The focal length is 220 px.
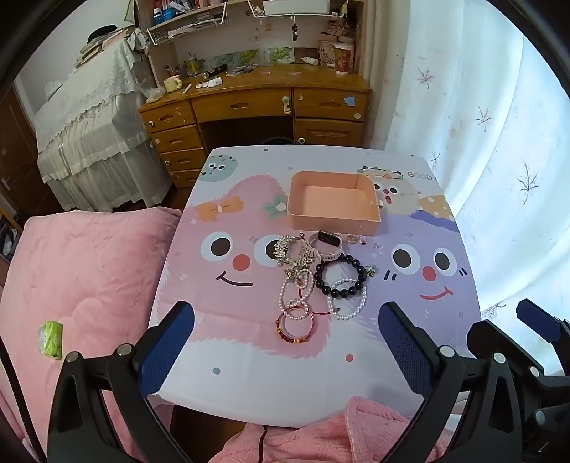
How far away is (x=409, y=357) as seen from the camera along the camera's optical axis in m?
0.074

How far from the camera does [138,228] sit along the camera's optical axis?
633 millimetres

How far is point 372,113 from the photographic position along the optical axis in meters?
0.798

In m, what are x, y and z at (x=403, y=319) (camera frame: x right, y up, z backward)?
(0.057, -0.037, -0.089)

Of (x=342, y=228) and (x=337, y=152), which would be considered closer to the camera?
(x=342, y=228)

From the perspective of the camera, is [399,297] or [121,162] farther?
[121,162]

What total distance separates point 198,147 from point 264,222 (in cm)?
92.6

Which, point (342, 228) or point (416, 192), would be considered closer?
point (342, 228)

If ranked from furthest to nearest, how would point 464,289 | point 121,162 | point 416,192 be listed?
point 121,162 > point 416,192 > point 464,289

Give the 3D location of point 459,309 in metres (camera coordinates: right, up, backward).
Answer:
(0.350, -0.135, -0.317)

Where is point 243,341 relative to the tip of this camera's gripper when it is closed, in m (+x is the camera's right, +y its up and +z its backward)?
(-0.066, -0.129, -0.200)

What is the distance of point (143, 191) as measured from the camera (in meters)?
1.215

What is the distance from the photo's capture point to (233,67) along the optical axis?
102.9 cm

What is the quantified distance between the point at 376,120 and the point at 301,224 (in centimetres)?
67.9

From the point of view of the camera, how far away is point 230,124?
4.195 feet

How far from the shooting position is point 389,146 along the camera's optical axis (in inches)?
25.27

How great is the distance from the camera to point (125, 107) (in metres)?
0.835

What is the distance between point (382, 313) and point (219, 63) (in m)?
1.626

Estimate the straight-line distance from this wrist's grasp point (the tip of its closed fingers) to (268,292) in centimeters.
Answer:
25.1

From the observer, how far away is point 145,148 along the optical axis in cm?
109.2

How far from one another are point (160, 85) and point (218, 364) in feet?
4.578

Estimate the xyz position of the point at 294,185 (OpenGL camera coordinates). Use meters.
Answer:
(0.023, 0.122, -0.465)

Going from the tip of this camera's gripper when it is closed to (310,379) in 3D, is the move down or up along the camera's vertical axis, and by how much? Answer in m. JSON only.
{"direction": "down", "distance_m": 0.179}

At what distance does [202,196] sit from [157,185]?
1.078 meters

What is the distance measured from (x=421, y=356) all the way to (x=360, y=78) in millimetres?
1185

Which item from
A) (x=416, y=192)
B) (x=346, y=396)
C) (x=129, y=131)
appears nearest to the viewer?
(x=346, y=396)

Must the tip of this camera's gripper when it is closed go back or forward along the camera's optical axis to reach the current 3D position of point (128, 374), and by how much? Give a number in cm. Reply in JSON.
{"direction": "back", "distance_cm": 8.0}
